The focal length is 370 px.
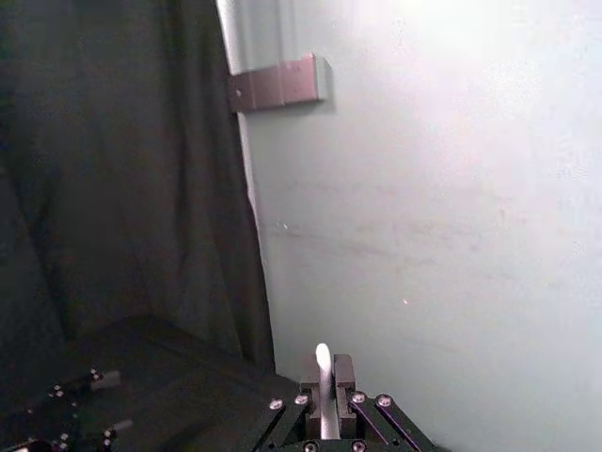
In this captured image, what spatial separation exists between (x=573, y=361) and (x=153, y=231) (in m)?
0.905

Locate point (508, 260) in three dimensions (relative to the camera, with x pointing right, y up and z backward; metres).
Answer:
(0.369, -0.060, -0.654)

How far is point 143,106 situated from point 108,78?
8.7cm

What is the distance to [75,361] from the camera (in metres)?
0.756

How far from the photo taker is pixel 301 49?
80.0 centimetres

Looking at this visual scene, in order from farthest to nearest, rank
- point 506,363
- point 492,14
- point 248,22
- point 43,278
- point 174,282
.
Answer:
1. point 174,282
2. point 248,22
3. point 43,278
4. point 506,363
5. point 492,14

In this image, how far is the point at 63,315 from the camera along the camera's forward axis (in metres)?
0.822

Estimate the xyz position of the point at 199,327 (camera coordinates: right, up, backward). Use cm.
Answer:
(-27.6, -27.7, -101.6)

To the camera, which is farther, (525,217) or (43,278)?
(43,278)

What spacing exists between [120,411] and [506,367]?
69.4 cm

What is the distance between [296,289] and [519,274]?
0.530 meters

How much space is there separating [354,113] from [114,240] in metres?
0.618

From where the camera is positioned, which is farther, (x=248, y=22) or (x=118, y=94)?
(x=248, y=22)

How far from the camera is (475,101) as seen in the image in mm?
624

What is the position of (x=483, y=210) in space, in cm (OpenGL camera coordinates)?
(32.7, 2.8, -65.8)

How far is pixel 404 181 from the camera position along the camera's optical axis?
734 millimetres

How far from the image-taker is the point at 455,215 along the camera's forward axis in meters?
0.690

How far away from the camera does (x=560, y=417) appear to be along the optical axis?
0.665m

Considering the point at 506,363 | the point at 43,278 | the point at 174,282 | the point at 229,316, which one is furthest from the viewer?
the point at 229,316

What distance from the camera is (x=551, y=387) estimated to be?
661 mm

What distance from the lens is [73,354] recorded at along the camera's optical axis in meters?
0.779

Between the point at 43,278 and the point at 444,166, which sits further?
the point at 43,278

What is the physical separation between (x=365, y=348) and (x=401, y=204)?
14.72 inches
